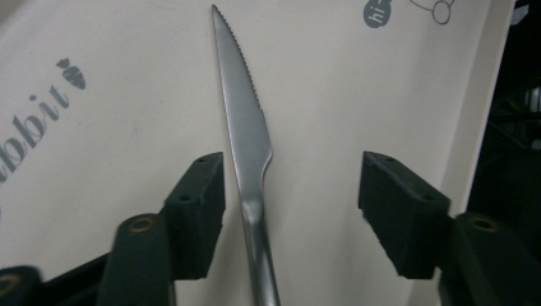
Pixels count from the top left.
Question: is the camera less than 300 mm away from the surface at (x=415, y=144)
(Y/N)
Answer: Y

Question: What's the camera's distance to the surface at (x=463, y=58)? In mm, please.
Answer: From where the picture was taken, the surface at (x=463, y=58) is about 192 mm away.

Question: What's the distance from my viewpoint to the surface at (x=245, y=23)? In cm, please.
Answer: The distance between the lens and the surface at (x=245, y=23) is 17.0 cm.

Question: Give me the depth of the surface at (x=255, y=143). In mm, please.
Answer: The surface at (x=255, y=143) lies at roughly 152 mm from the camera.

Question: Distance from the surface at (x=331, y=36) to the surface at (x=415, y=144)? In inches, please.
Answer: As the crow flies, the surface at (x=415, y=144) to the surface at (x=331, y=36) is 3.4 in.

